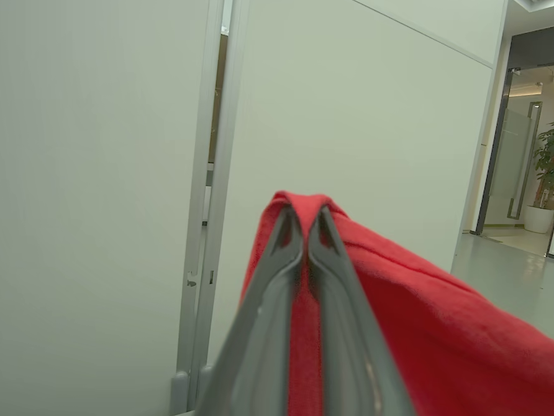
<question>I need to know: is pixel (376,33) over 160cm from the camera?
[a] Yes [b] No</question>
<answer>[b]</answer>
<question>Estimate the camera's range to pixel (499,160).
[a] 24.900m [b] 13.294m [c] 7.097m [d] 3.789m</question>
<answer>[d]</answer>
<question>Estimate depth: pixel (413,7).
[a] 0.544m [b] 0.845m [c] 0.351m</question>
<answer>[b]</answer>
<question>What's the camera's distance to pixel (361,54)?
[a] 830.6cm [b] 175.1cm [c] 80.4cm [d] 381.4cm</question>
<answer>[c]</answer>
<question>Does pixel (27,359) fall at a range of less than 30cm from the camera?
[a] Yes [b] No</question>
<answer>[b]</answer>
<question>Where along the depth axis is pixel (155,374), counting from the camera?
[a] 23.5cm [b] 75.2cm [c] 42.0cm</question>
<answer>[b]</answer>
